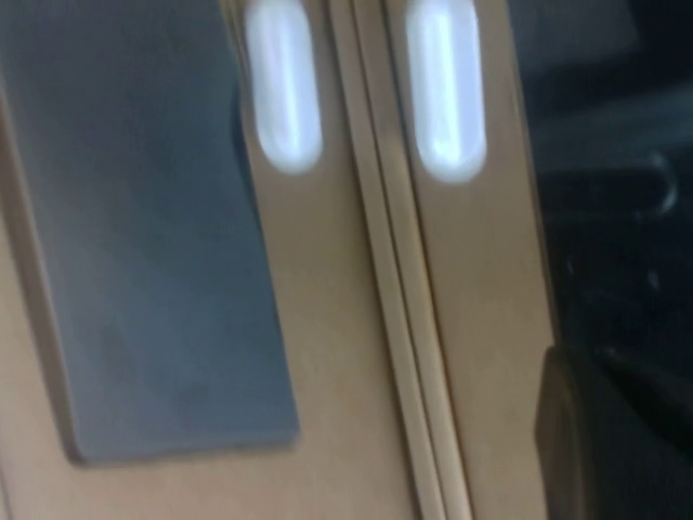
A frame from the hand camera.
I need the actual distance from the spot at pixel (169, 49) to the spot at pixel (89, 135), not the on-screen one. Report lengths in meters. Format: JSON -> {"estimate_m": 0.035}
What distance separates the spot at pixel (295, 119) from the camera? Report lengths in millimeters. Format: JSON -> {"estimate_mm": 168}
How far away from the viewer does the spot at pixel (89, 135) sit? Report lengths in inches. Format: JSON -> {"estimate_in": 7.5}
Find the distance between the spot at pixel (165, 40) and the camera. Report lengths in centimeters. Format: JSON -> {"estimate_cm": 18.1}
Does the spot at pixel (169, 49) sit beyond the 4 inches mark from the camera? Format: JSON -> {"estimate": true}
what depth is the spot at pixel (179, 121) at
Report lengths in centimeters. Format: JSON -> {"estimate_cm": 18.5}
